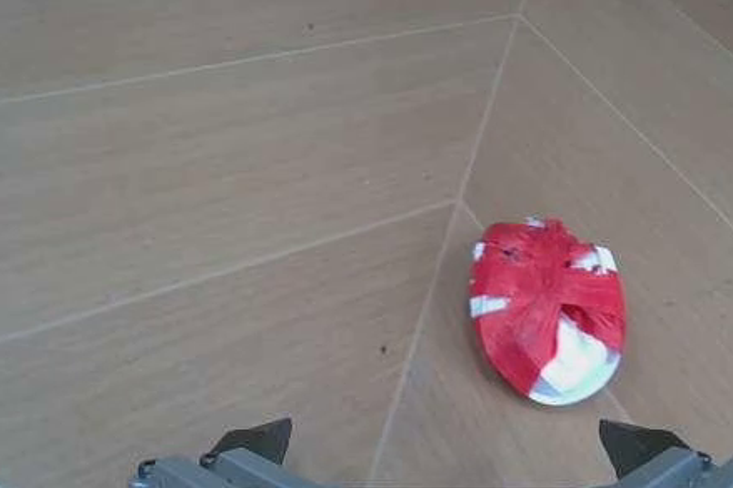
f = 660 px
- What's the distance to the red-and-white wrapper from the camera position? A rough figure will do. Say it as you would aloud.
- twenty-seven centimetres
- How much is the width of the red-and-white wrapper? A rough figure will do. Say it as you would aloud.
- six centimetres
